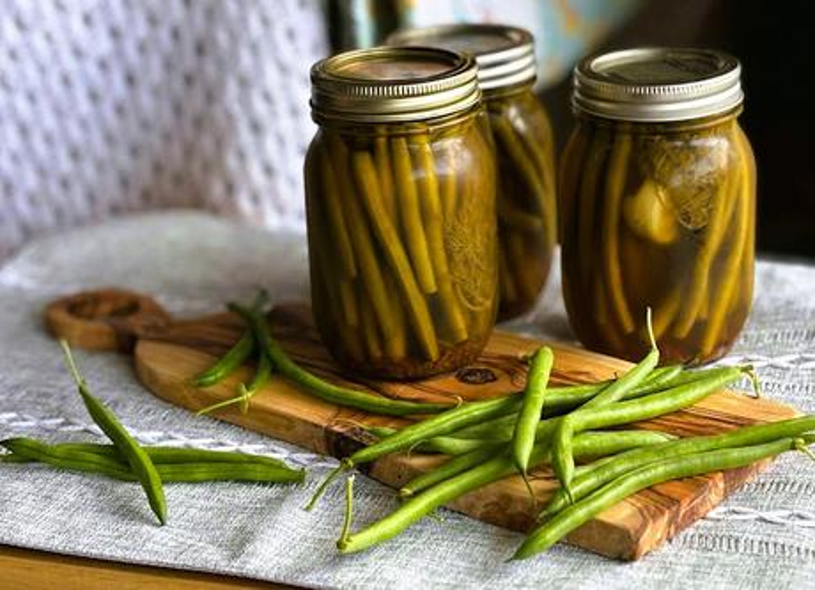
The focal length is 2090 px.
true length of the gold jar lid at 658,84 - 70 mm
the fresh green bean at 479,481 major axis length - 131 mm
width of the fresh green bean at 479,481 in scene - 7 mm
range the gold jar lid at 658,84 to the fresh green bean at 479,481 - 188 mm
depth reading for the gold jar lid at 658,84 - 877 mm
